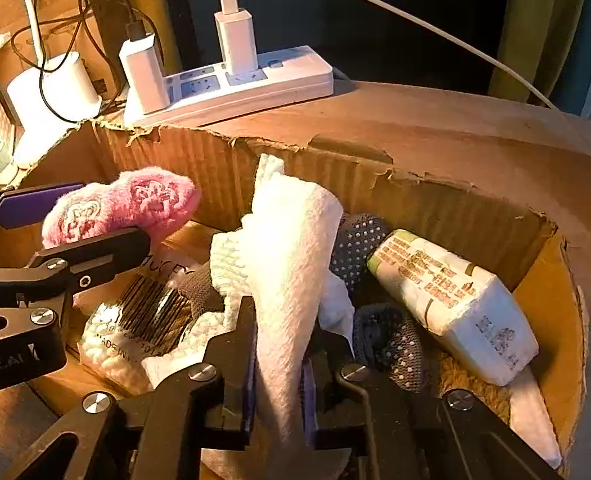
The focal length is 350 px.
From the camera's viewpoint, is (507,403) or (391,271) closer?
(507,403)

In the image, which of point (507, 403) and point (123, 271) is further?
point (123, 271)

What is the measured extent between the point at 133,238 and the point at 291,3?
67.6 centimetres

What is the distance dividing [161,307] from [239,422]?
8.1 centimetres

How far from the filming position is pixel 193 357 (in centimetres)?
11.8

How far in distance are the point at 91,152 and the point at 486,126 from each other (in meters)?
0.313

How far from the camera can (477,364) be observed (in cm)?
9.3

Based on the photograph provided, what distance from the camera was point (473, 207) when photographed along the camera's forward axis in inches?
4.93

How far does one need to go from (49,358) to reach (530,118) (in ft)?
1.280

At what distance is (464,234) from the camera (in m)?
0.136

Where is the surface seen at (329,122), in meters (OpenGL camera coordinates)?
(0.029, 0.097, -0.274)

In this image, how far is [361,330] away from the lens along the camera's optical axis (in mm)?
118

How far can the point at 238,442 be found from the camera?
6.8 centimetres

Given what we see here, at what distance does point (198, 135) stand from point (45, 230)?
0.086 meters

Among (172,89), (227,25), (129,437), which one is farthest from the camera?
(172,89)

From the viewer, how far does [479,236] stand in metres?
0.132

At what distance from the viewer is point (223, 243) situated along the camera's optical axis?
13.8 cm

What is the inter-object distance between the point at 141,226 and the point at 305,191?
0.078m

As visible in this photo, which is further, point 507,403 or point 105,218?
point 105,218

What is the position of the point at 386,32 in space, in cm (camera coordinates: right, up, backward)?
(22.0, 47.6, -68.3)

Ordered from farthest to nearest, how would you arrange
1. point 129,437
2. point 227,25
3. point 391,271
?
point 227,25 > point 391,271 > point 129,437

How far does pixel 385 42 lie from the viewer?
2.301ft

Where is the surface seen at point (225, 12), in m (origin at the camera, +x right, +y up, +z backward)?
(-0.061, 0.201, -0.255)
